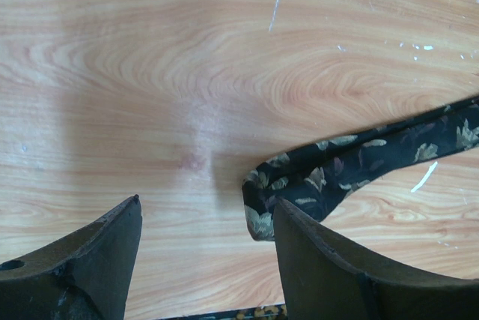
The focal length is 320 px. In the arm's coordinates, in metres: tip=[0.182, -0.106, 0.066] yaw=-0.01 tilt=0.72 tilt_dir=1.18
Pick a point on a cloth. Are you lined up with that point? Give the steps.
Cloth: at (319, 171)
Spot straight below the gripper: (178, 173)
Error right in the image ~ 0.091 m
Error up in the image ~ 0.000 m
Image right, in the arm's axes = (cos(yaw), sin(yaw)) = (cos(-0.01), sin(-0.01)) = (1.000, -0.010)
Image up, in the arm's axes = (-sin(yaw), cos(yaw)) = (0.010, 1.000)
Move = error right * image right + error up * image up = 0.091 * (1.000, -0.010) + 0.000 * (0.010, 1.000) = (0.091, -0.001) m
Goal = tip + move = (0.182, -0.106) + (0.091, -0.001) = (0.273, -0.107) m
Distance to move = sqrt(0.091**2 + (-0.001)**2) = 0.091 m
Lined up (within 0.02 m)? 0.091 >= 0.02, so no
